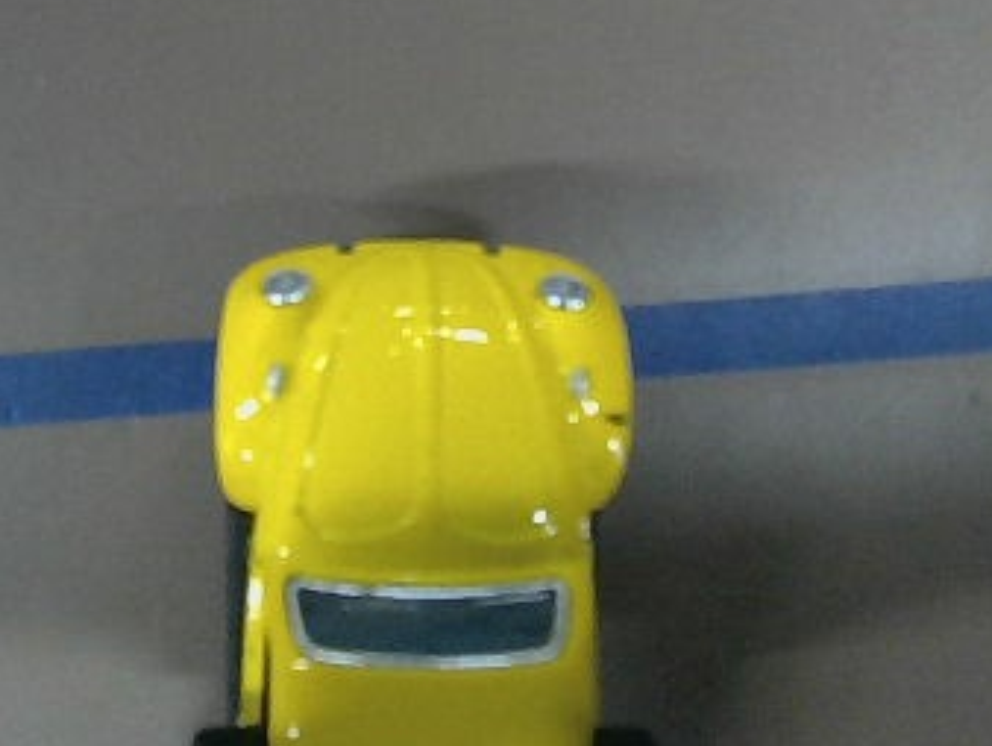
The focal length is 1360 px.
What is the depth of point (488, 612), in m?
0.145
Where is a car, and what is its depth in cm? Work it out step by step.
Pixel: (424, 409)
Edges: (239, 625), (594, 625)
Apparent span = 594 - 239 = 355 px
Actual span ≈ 3.9 cm
Depth = focal length · actual span / apparent span = 1360 · 3.9 / 355 = 14.9 cm
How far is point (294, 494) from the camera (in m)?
0.148
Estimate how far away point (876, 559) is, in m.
0.191
